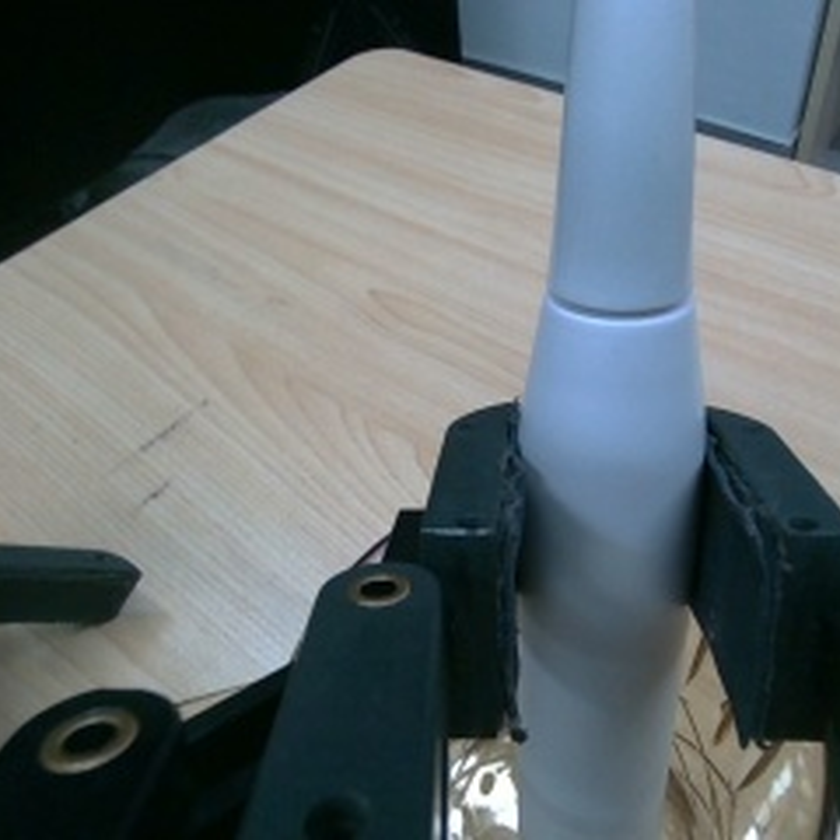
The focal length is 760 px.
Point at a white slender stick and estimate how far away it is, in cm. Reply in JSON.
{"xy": [614, 393], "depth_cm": 8.1}
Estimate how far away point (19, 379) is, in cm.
29.3
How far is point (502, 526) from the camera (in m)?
0.076
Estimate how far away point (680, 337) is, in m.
0.081
